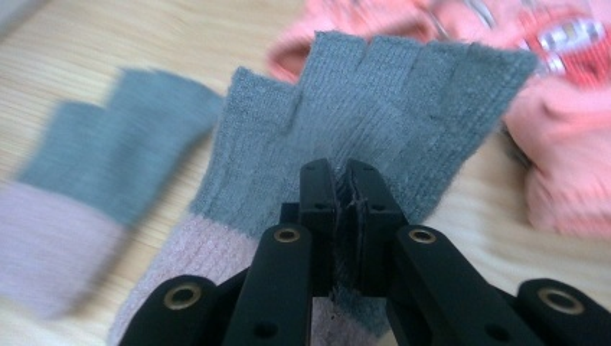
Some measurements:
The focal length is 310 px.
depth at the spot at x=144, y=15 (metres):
0.269
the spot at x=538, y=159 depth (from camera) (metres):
0.158
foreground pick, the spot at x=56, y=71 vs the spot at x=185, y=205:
spot at x=185, y=205
